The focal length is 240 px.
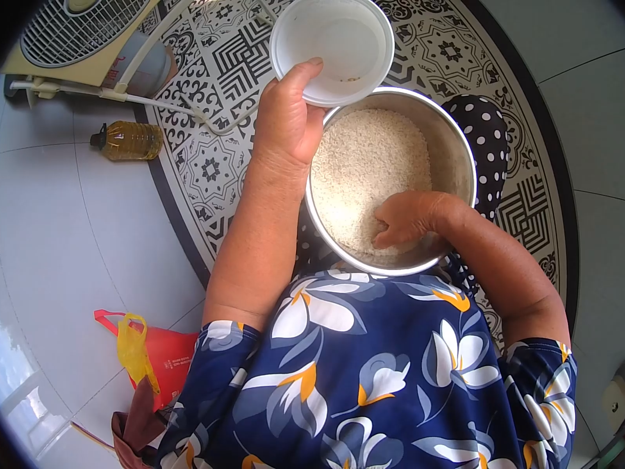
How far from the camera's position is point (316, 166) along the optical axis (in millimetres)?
326

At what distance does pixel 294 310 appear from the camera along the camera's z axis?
0.758ft

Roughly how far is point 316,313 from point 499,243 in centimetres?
21.6

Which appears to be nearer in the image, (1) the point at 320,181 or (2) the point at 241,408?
(2) the point at 241,408

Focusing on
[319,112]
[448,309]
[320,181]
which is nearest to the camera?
[448,309]

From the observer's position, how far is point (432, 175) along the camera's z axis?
373 mm

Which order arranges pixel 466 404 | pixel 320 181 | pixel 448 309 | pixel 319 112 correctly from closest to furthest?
pixel 466 404
pixel 448 309
pixel 319 112
pixel 320 181

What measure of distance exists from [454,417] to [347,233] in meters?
0.282

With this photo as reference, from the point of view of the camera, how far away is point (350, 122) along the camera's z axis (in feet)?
0.999

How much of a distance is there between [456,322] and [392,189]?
243 millimetres

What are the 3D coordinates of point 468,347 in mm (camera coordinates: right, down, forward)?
(154, 113, 184)

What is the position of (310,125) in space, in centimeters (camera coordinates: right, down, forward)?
(-0.3, -11.0, 22.7)

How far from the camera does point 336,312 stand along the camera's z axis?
225 millimetres

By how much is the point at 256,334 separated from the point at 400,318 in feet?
0.499

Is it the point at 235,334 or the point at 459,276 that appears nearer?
the point at 235,334

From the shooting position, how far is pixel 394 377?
0.176m

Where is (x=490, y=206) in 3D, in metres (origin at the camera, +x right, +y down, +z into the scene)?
(0.282, -0.047, 0.306)

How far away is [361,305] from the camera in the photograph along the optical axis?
0.236 meters

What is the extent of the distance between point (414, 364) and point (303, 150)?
0.227 m

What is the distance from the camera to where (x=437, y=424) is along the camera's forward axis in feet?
0.407

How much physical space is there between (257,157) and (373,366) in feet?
0.721

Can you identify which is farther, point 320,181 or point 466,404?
point 320,181

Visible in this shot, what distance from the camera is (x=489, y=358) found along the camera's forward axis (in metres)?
0.162
